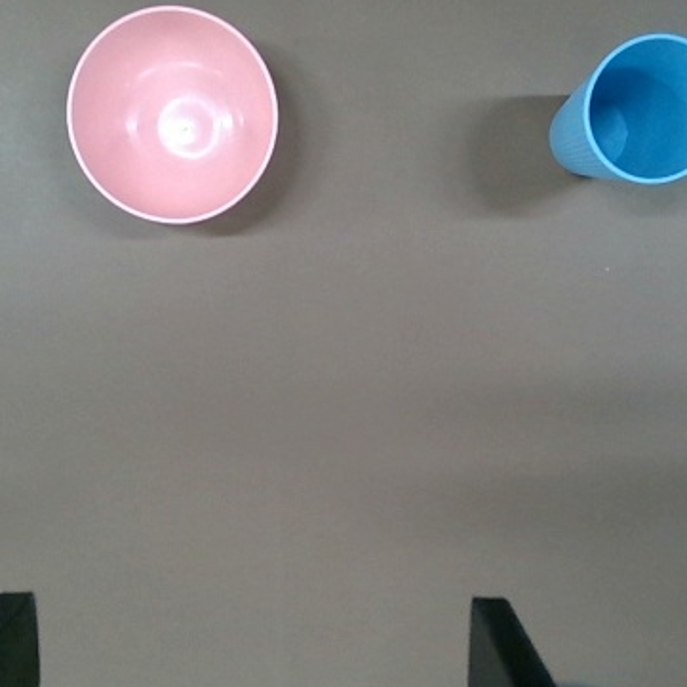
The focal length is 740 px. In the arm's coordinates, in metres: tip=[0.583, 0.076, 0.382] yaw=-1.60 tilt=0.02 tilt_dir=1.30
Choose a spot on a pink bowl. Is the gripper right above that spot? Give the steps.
Pink bowl: at (172, 94)
Where the gripper would land: (299, 368)
Gap right in the image ≈ -0.085 m
Gap up in the image ≈ 0.194 m
Image right, in the arm's axes = (cos(yaw), sin(yaw)) = (cos(-1.60), sin(-1.60)) = (-0.029, -1.000)
Image up, in the arm's axes = (-sin(yaw), cos(yaw)) = (1.000, -0.029)
Move = gap right · image right + gap up · image up = -0.085 · (-0.029, -1.000) + 0.194 · (1.000, -0.029) = (0.196, 0.079) m
Goal = tip + move = (0.583, 0.076) + (0.196, 0.079) = (0.779, 0.155) m
Distance to move = √(0.196² + 0.079²) = 0.211 m
Lined up (within 0.02 m)? 0.211 ≥ 0.02, so no
